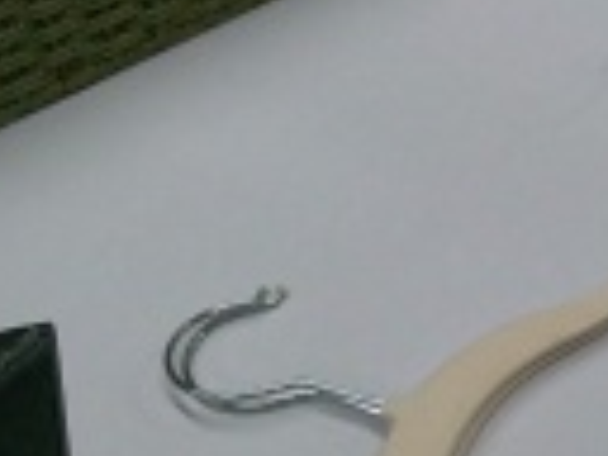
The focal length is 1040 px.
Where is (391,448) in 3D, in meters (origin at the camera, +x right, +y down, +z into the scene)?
(0.024, 0.060, 0.275)

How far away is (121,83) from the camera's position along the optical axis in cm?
47.7

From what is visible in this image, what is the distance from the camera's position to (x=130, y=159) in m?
0.426

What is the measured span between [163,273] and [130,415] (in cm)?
6.7

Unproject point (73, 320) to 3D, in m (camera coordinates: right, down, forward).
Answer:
(-0.075, 0.031, 0.352)

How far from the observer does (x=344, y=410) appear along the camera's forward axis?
298 mm

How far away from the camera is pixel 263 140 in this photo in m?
0.423

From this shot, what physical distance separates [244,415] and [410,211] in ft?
0.347

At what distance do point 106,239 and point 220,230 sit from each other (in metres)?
0.042

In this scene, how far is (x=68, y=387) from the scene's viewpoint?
32.6 cm

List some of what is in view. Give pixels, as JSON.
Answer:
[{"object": "beige hanger", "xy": [463, 425]}]

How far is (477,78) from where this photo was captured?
436 mm

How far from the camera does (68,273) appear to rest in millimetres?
373

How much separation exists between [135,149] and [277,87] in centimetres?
6.7

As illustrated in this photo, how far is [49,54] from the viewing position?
0.462 meters
